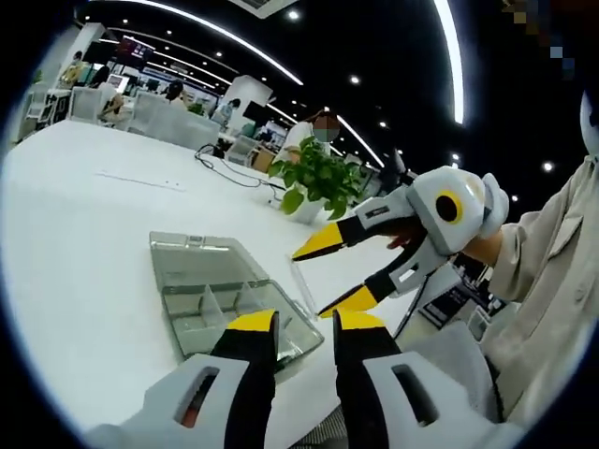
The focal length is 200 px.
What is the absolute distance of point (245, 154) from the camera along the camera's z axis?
288.4 centimetres

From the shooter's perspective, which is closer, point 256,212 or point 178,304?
point 178,304

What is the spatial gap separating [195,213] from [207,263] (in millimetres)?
196

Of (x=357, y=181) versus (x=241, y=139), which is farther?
(x=241, y=139)

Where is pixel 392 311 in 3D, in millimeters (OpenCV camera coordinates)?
(244, 240, 467)

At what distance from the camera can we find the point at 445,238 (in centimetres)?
14.1

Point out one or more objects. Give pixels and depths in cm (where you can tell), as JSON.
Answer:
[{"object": "potted plant", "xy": [319, 177], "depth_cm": 67.1}, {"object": "white table", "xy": [75, 233]}, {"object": "clear plastic box", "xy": [193, 257]}]

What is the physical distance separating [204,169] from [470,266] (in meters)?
3.619

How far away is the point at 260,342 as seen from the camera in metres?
0.069

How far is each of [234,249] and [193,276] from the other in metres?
0.114

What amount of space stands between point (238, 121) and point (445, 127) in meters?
4.676

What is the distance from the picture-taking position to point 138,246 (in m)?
0.221

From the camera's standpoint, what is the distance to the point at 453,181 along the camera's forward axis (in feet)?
0.382

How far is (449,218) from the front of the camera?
0.128 metres

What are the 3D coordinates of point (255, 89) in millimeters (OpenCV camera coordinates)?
(-1377, -3842, 4564)

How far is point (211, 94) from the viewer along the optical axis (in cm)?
445.1

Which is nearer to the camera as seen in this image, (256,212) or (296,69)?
(256,212)

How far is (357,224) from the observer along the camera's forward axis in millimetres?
173
